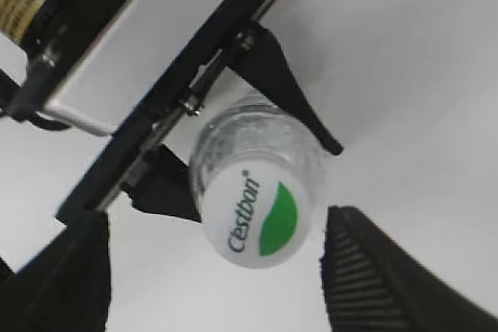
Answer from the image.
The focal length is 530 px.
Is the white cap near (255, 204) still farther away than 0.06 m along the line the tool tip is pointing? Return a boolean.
false

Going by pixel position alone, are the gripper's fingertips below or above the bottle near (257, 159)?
below

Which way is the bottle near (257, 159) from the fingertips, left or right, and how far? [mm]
right by 11 mm

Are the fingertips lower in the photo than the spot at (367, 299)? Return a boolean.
false

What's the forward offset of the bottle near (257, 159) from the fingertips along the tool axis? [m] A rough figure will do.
0.03 m

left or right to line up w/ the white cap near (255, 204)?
right

